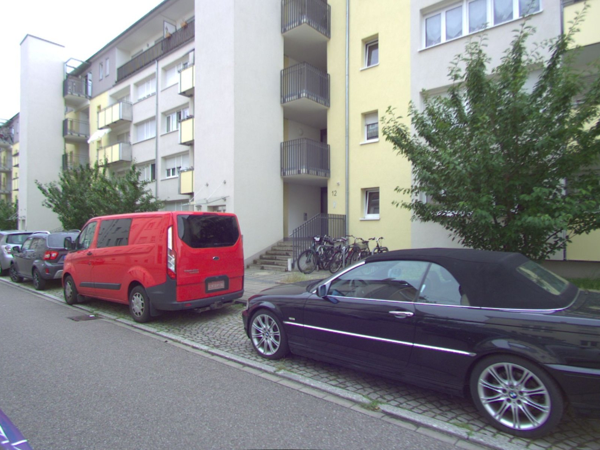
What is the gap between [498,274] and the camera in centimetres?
321

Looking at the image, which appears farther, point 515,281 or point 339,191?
point 339,191

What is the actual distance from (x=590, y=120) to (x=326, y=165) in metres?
9.44

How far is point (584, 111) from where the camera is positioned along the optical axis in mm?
6924

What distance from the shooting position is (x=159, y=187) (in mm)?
23277

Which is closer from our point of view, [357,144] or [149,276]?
[149,276]

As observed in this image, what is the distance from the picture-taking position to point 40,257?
9.97 meters

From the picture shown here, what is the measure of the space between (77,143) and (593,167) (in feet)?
113

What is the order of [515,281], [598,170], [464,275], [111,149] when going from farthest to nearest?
[111,149]
[598,170]
[464,275]
[515,281]

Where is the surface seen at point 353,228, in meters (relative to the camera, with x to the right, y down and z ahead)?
(2.03, 0.14, 14.34)

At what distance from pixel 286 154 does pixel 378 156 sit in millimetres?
4436

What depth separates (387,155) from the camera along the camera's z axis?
13.5m

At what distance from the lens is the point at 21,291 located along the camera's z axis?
10218 millimetres

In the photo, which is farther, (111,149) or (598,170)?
(111,149)

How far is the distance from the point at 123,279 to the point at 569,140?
8794 millimetres

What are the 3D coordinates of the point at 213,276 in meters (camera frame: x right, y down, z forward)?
(-1.53, 0.88, 6.53)

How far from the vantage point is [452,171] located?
8.24 meters

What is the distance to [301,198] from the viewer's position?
56.2ft

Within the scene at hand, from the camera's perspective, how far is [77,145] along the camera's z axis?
105ft

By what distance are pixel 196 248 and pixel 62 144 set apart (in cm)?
3018

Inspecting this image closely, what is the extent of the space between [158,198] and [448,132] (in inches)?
759

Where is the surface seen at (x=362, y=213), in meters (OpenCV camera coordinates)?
(2.36, -0.42, 14.28)

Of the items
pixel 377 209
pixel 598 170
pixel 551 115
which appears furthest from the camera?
pixel 377 209
